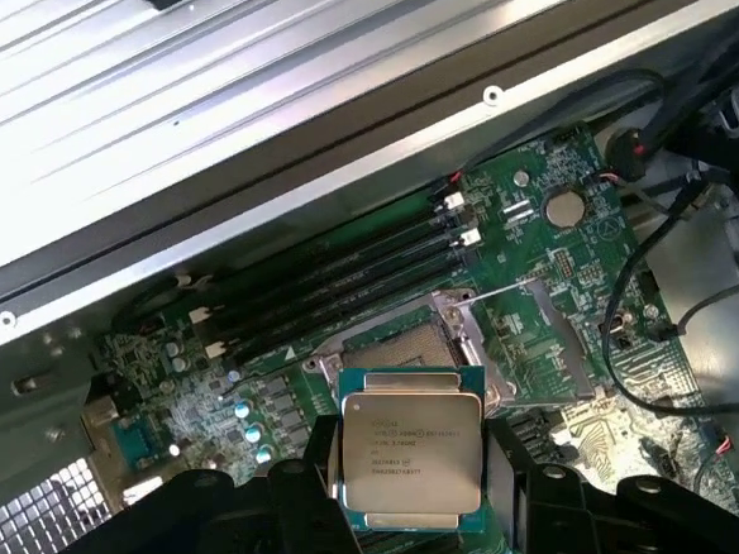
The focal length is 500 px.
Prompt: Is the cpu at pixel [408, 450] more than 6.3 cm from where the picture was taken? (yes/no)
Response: yes

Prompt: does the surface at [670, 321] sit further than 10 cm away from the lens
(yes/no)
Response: yes

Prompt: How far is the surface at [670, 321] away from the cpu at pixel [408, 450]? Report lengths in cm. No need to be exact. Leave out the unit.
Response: 21

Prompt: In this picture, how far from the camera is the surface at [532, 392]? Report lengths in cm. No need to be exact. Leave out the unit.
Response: 27

